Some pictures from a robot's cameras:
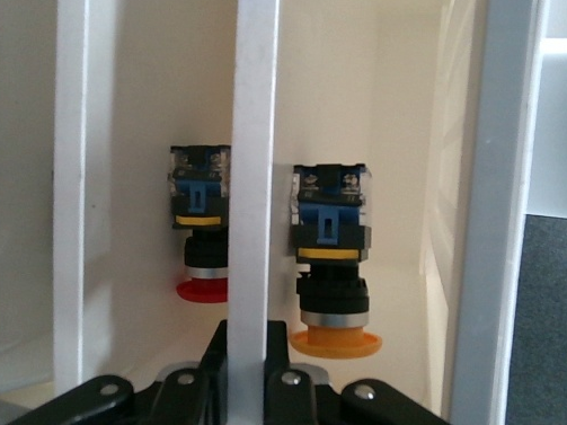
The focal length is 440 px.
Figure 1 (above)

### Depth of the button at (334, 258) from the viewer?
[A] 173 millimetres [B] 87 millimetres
A

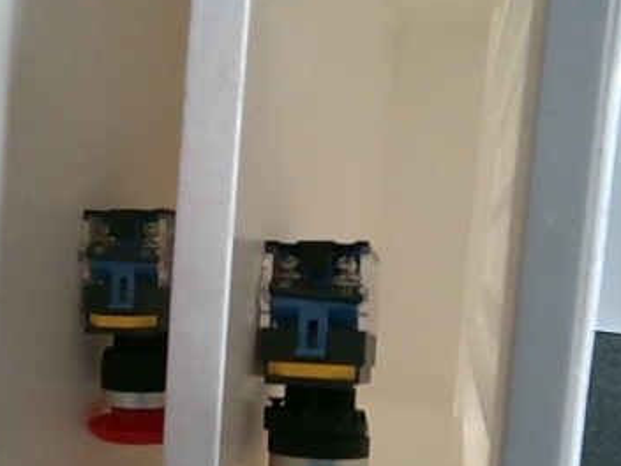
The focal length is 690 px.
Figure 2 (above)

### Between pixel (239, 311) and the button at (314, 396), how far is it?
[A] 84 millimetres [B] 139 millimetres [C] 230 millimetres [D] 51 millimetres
D

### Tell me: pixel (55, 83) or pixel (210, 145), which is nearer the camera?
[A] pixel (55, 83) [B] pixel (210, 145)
B

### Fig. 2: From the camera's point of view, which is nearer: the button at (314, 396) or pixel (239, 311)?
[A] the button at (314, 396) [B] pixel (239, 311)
B

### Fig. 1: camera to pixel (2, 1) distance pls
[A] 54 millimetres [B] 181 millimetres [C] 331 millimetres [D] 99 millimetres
B

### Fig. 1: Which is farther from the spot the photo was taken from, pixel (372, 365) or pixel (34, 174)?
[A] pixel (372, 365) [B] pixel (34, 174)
A

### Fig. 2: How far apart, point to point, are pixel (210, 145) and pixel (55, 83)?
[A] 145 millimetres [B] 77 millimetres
B

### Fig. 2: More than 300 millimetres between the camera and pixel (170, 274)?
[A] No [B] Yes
A

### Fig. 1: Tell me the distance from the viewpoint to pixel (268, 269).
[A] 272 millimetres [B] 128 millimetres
B

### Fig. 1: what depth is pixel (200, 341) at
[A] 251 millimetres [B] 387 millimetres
A

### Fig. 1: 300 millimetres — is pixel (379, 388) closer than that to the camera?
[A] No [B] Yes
B

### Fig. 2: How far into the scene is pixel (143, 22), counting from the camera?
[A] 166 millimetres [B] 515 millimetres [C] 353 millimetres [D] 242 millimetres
D

